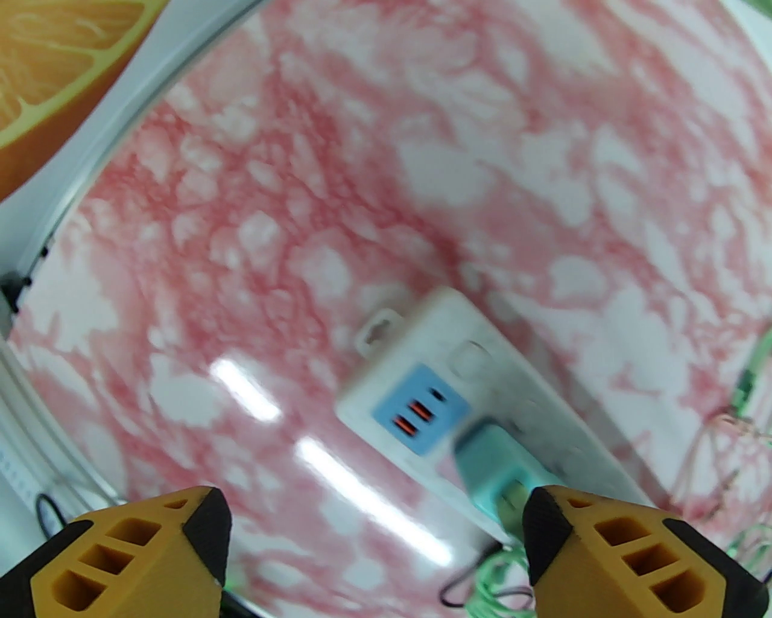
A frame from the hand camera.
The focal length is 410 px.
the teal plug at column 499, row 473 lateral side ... right
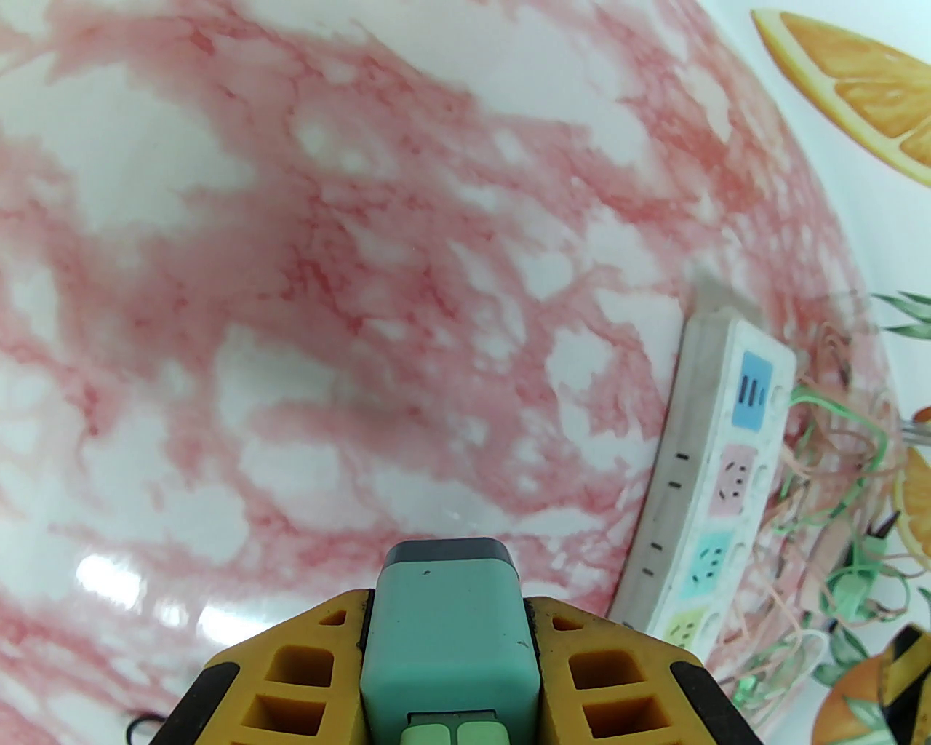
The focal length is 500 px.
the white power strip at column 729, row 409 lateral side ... right
